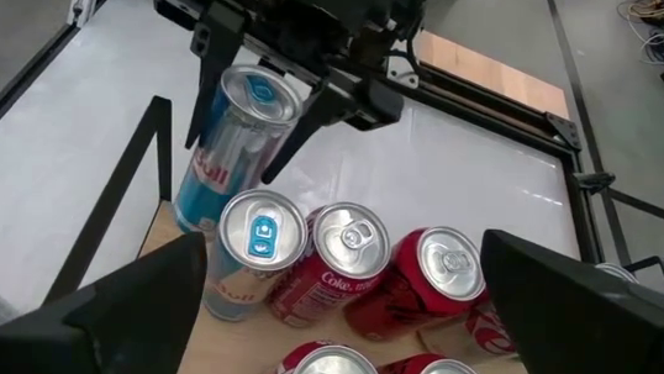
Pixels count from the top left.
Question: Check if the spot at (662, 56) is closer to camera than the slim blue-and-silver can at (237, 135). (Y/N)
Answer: N

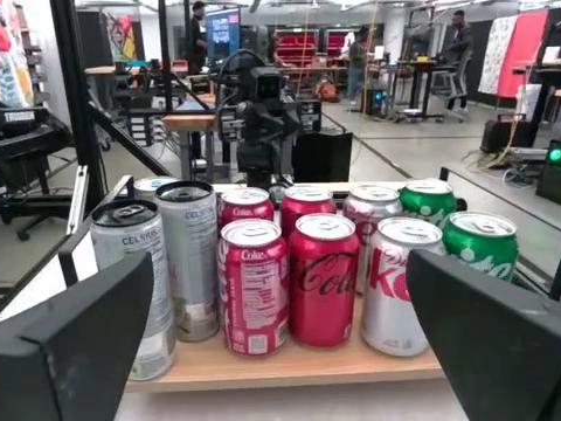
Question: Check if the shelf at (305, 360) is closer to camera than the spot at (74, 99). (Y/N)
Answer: Y

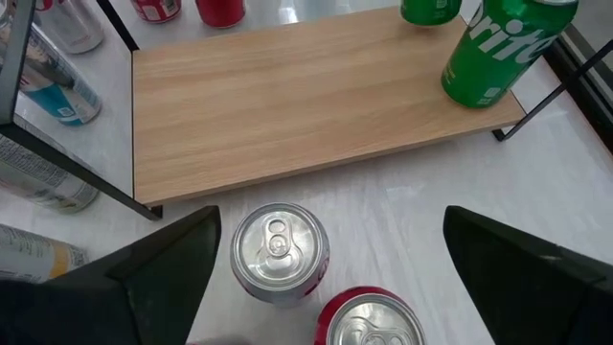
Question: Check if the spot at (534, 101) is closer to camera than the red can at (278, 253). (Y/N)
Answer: N

